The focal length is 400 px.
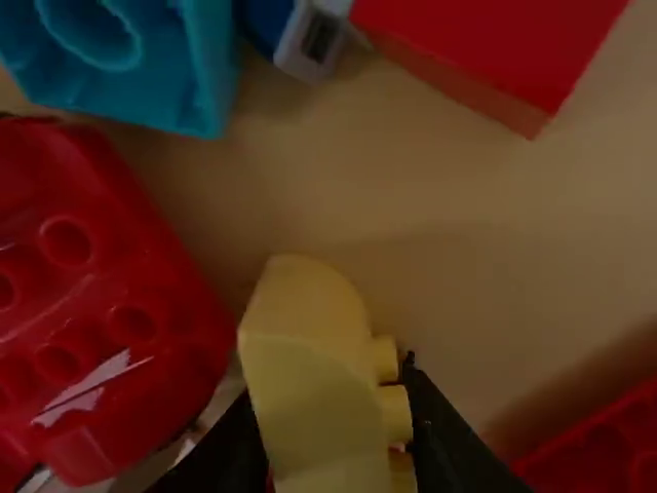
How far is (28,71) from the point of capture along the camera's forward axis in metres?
0.06

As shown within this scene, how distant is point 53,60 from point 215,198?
3.4cm

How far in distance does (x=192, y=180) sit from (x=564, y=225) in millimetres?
78

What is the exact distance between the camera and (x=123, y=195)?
0.07m

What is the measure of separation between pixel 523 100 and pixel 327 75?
3.5 cm

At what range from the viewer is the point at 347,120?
3.03 inches

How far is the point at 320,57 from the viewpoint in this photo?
6.5cm

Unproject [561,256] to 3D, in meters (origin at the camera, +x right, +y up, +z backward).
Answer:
(0.048, -0.001, -0.086)

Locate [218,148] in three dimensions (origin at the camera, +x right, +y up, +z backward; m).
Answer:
(-0.024, 0.020, -0.079)

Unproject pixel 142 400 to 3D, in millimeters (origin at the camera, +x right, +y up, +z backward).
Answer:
(-34, -26, -69)

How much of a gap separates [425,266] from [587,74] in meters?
0.05

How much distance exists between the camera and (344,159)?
8.0cm

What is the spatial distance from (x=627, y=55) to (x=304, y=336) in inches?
3.02

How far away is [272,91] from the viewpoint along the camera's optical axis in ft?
0.25

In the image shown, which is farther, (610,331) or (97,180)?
(610,331)

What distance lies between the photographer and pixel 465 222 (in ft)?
0.27

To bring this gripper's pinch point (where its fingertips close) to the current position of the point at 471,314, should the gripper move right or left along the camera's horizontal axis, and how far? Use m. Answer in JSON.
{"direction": "right", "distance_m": 0.030}

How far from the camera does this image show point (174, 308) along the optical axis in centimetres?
6.7

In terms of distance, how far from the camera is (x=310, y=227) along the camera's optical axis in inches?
3.32

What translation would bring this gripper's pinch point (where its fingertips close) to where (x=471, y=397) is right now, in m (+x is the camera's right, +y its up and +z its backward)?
(0.033, -0.002, -0.003)

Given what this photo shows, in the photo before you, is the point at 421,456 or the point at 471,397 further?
the point at 471,397

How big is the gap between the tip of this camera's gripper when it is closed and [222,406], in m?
0.03

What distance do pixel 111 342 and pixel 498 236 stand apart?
0.251ft
